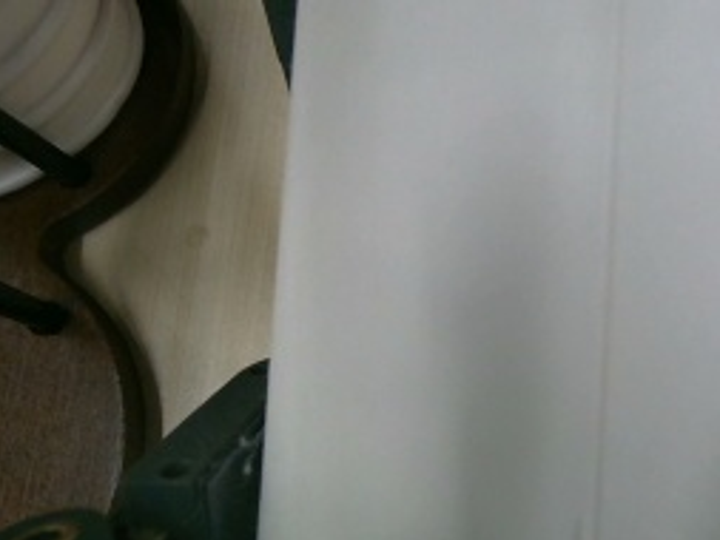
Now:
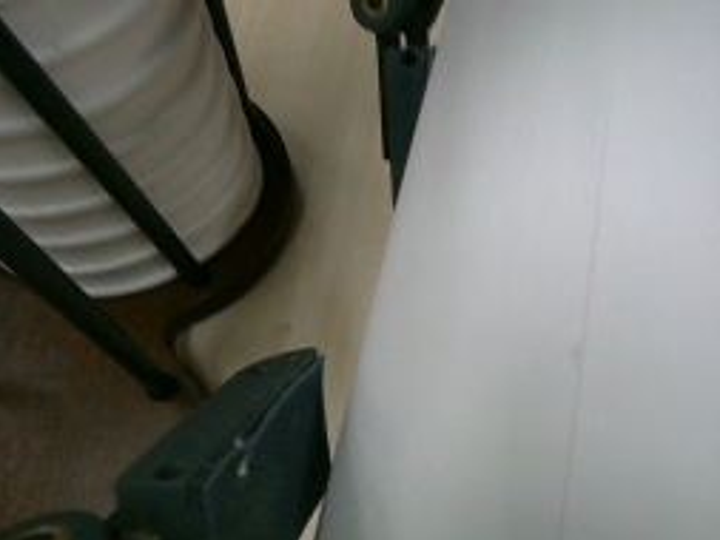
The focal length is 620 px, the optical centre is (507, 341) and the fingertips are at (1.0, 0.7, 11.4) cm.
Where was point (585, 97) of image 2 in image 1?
out of view
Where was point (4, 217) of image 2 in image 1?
out of view
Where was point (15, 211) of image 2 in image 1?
out of view
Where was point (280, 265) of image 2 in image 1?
[185, 152]
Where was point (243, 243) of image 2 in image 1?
[128, 124]
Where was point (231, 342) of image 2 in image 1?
[134, 254]
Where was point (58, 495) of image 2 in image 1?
out of view
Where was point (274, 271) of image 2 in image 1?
[178, 160]
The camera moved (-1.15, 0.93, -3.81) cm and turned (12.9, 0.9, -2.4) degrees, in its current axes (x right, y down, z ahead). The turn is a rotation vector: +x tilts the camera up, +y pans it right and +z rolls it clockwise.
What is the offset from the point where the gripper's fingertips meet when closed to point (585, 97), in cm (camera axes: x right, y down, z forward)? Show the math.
In image 1: out of view, so can't triangulate
Depth by eye ~ 7.8 cm
Right of the camera = (x - centre x) * depth / focal length = (585 - 507) * 7.8 / 620 = 1.0 cm
Down from the camera = (y - centre y) * depth / focal length = (97 - 341) * 7.8 / 620 = -3.1 cm
From the fingertips = (right, down, depth) - fingertips = (1.0, -3.1, 7.8) - (1.0, 0.7, 11.4) = (0.0, -3.8, -3.6) cm
Between the fingers? no
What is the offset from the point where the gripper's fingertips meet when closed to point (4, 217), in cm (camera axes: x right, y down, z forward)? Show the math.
In image 1: out of view, so can't triangulate
Depth by eye ~ 10.8 cm
Right of the camera = (x - centre x) * depth / focal length = (4 - 507) * 10.8 / 620 = -8.8 cm
Down from the camera = (y - centre y) * depth / focal length = (217 - 341) * 10.8 / 620 = -2.2 cm
From the fingertips = (right, down, depth) - fingertips = (-8.8, -2.2, 10.8) - (1.0, 0.7, 11.4) = (-9.8, -2.9, -0.6) cm
Between the fingers? no
